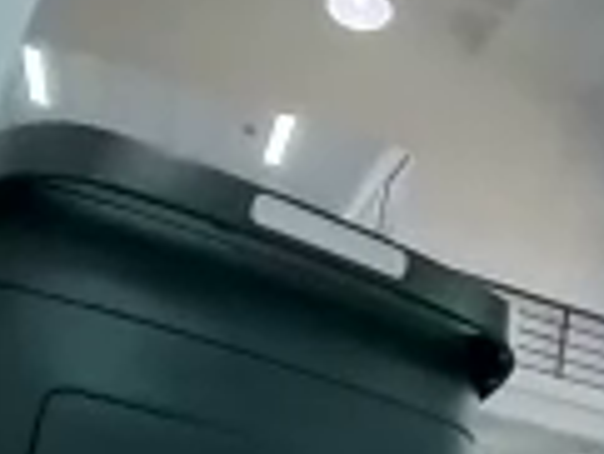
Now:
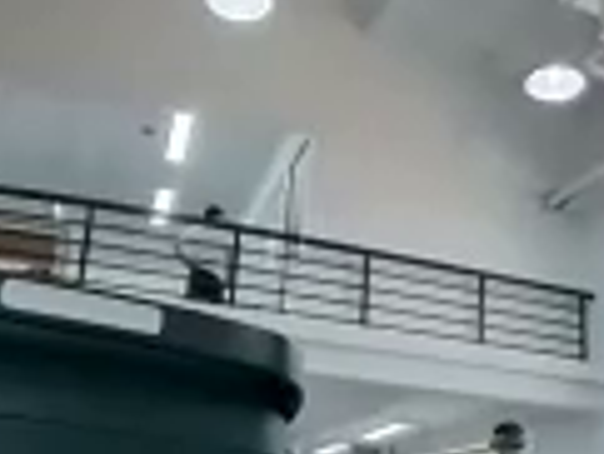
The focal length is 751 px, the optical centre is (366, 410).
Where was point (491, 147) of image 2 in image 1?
[590, 183]
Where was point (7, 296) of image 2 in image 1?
[255, 210]
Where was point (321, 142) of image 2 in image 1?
[421, 160]
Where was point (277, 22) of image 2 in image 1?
[392, 35]
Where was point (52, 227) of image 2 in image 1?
hidden
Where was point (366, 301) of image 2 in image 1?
hidden
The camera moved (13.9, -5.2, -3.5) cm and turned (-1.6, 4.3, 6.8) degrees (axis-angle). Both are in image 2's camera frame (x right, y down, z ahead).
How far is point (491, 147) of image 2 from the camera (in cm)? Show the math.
Same point in image 1: (590, 183)
Lens distortion: too large to triangulate
Depth ≈ 688.8 cm
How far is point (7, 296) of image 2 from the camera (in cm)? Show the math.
Same point in image 1: (255, 210)
Lens distortion: too large to triangulate
Depth ≈ 52.3 cm
